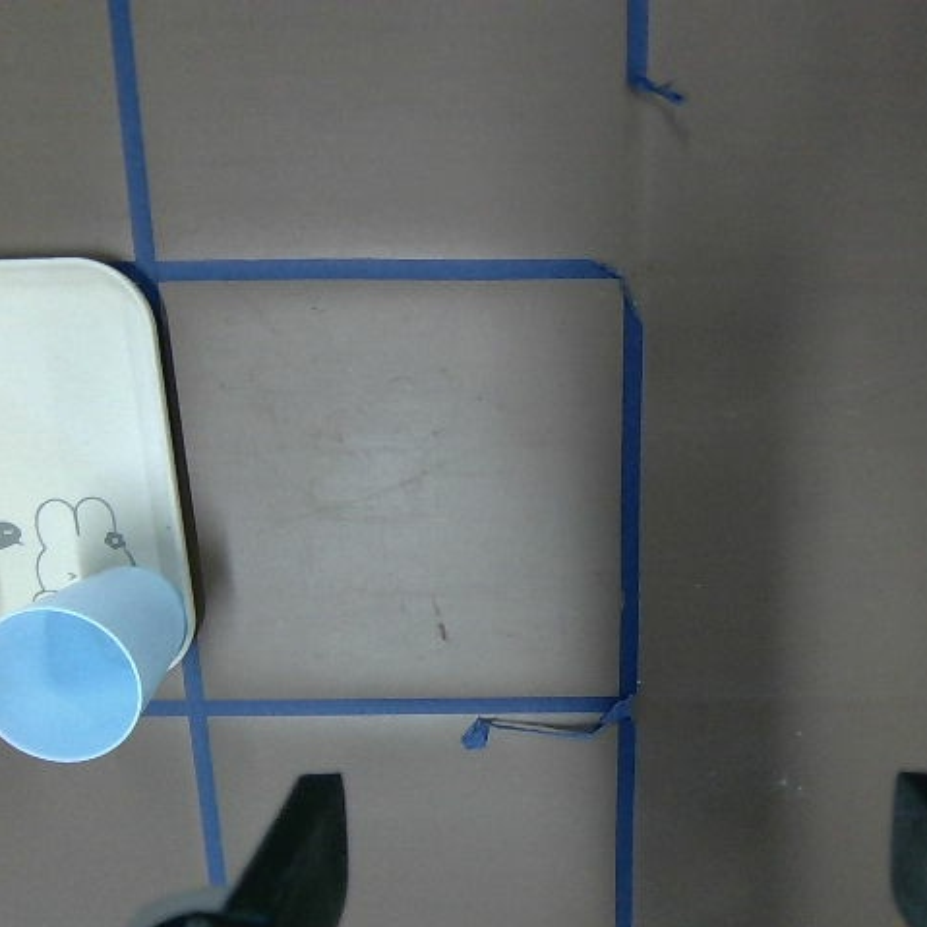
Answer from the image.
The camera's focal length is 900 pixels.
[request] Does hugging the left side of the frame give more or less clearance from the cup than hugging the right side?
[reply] Less.
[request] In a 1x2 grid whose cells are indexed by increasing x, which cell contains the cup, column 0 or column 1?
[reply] Column 0.
